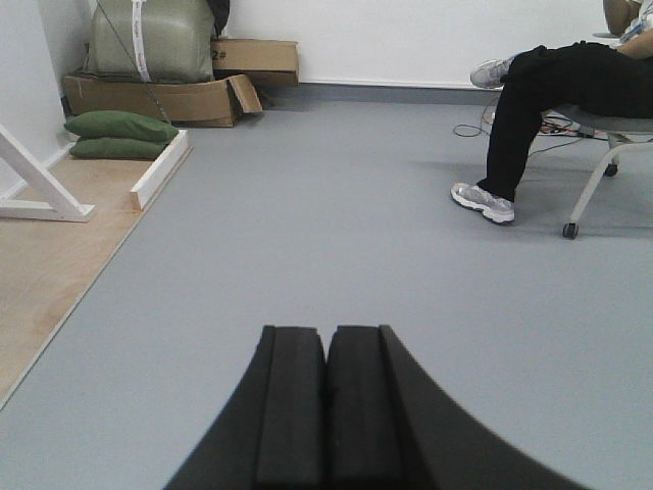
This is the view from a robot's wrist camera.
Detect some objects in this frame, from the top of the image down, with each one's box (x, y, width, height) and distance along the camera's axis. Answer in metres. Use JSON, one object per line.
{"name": "green sandbag", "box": [83, 0, 131, 84], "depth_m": 2.590}
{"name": "cardboard box", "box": [211, 39, 88, 47], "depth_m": 2.877}
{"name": "white gray sneaker", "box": [470, 57, 43, 32], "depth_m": 2.053}
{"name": "cardboard box", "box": [63, 75, 199, 52], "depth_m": 2.730}
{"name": "gray chair", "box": [555, 105, 98, 134], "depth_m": 1.756}
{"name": "green sandbag", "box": [64, 110, 115, 32], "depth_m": 2.315}
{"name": "white wooden frame", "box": [0, 124, 95, 98], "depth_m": 1.858}
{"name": "white wooden frame", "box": [130, 130, 62, 79], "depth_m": 2.213}
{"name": "green sandbag", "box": [69, 137, 97, 23], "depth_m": 2.344}
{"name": "wooden board", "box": [0, 159, 152, 249], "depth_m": 1.645}
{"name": "white gray sneaker", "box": [451, 183, 63, 41], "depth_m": 1.955}

